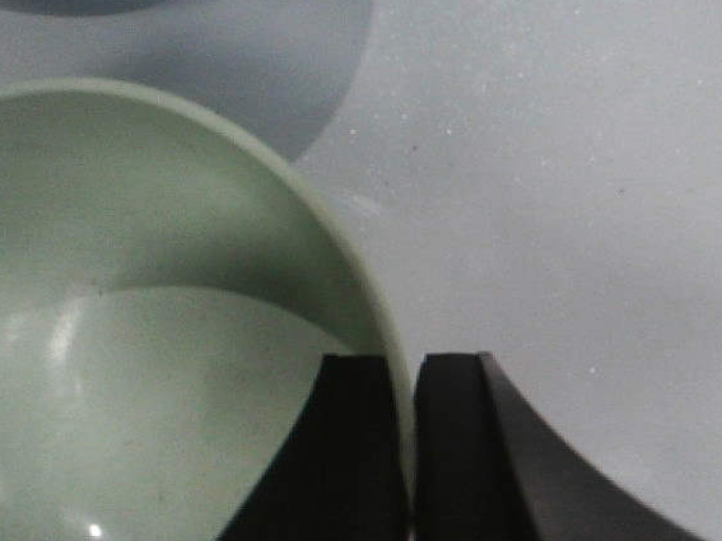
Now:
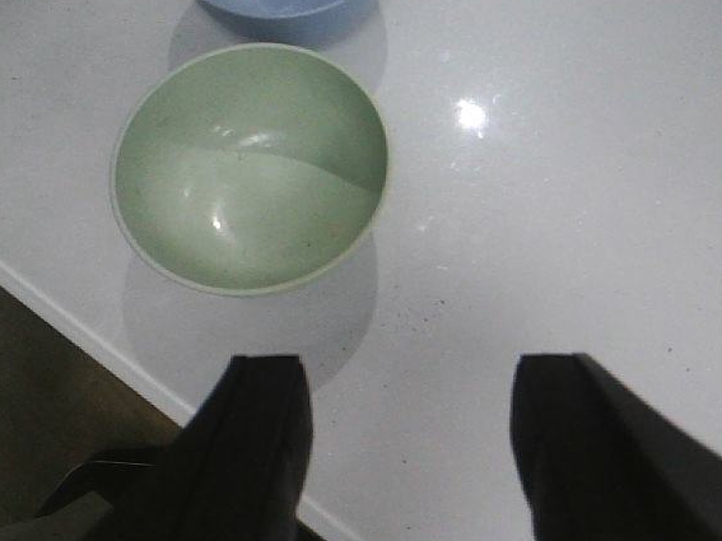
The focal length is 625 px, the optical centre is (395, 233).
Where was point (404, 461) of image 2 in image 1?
out of view
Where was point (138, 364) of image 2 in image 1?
out of view
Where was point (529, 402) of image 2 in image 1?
on the gripper
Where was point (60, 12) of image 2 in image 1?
out of view
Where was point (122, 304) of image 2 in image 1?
out of view
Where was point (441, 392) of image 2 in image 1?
out of view
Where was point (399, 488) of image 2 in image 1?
out of view
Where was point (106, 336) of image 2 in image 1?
out of view
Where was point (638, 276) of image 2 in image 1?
out of view
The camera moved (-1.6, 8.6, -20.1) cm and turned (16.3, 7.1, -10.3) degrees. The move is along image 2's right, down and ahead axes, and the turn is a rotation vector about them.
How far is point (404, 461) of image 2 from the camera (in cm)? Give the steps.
Match in image 1: out of view, so can't triangulate
Depth by eye ≈ 30.9 cm
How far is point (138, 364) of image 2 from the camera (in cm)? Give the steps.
Match in image 1: out of view, so can't triangulate
Depth by eye ≈ 32.7 cm
